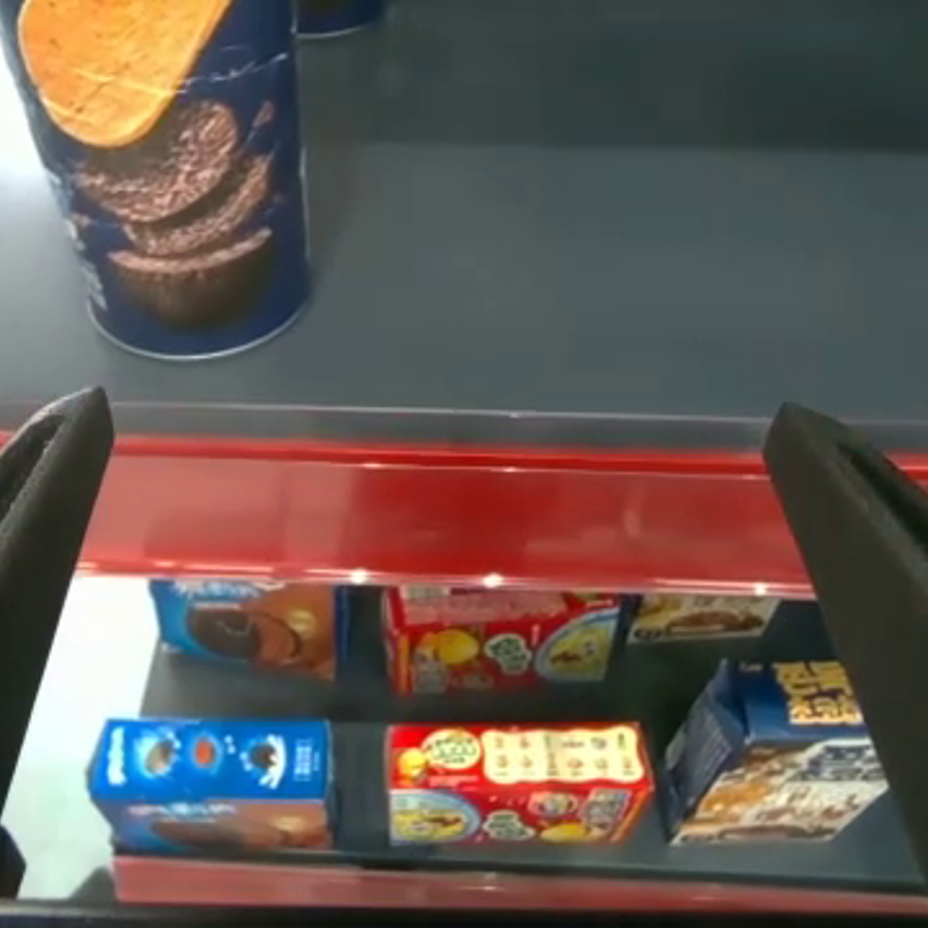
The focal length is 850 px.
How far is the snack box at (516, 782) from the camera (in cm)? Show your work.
Actual size: about 14.4 cm
Opposite edges: (390, 784), (651, 781)
Apparent size = sqrt((651 - 390)^2 + (784 - 781)^2) = 261 px
Depth = focal length * actual size / apparent size = 850 * 14.4 / 261 = 46.9 cm
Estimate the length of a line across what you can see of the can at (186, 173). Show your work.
Actual size: about 6.0 cm
Opposite edges: (54, 182), (301, 166)
Apparent size = sqrt((301 - 54)^2 + (182 - 166)^2) = 248 px
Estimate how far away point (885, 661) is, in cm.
9.8
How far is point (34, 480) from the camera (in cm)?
10.4
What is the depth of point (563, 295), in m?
0.246
